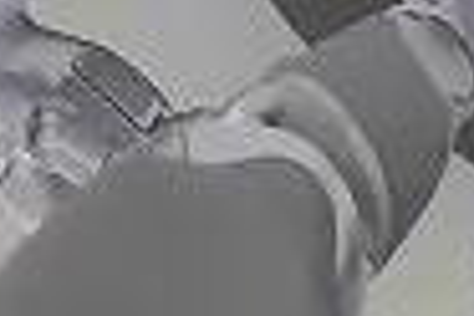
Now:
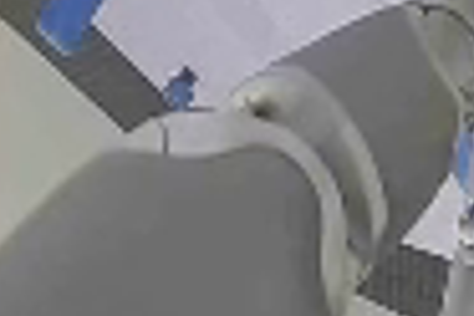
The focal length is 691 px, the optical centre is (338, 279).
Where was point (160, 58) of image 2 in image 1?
out of view
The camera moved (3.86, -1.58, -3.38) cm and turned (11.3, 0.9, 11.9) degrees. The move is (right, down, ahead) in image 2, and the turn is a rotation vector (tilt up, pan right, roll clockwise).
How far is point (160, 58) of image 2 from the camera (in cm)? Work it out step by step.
In image 1: out of view, so can't triangulate
Estimated depth ≈ 30.0 cm
